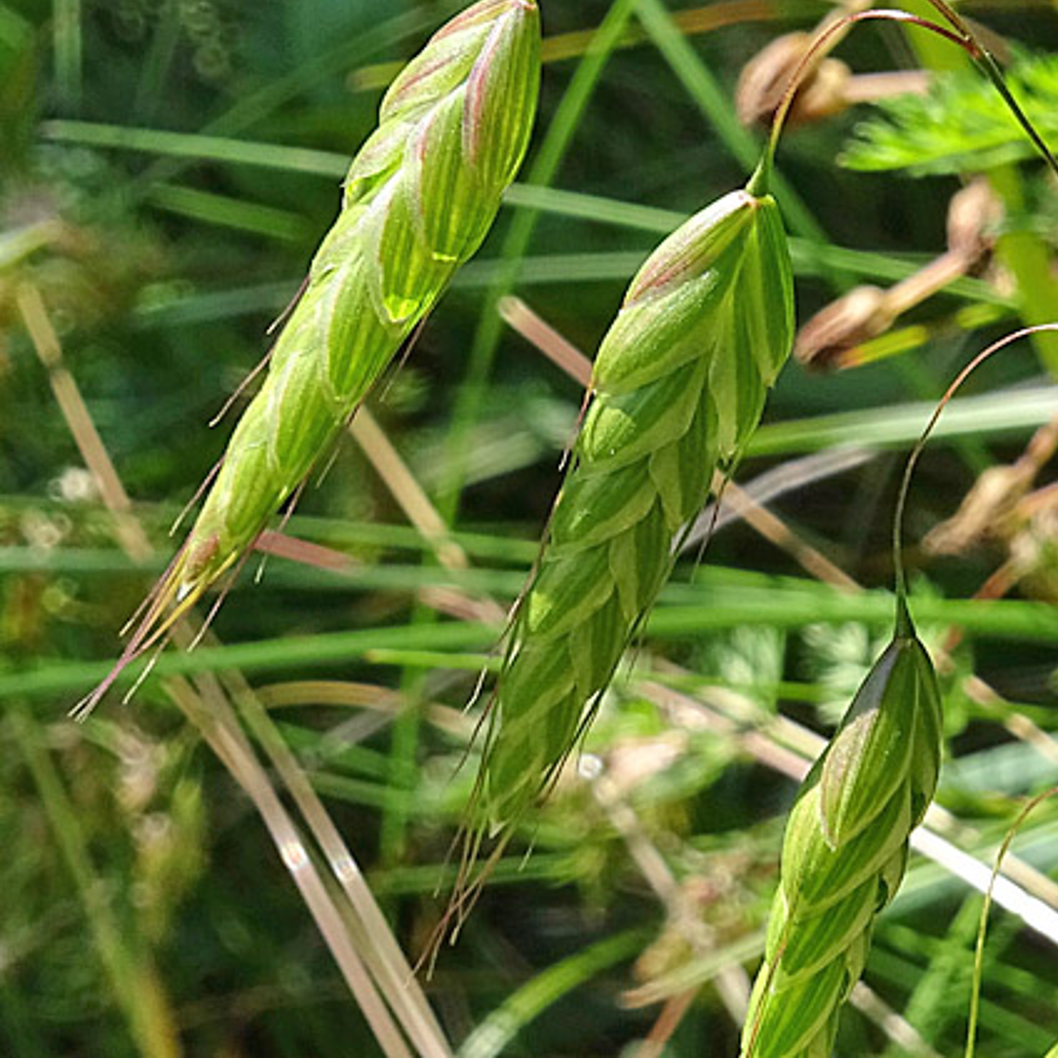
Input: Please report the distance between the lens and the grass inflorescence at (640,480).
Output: 0.087 m.
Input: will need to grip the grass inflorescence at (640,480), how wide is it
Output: 0.004 m.
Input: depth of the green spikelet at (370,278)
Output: 0.088 m.
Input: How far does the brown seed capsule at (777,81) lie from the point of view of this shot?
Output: 0.121 m.
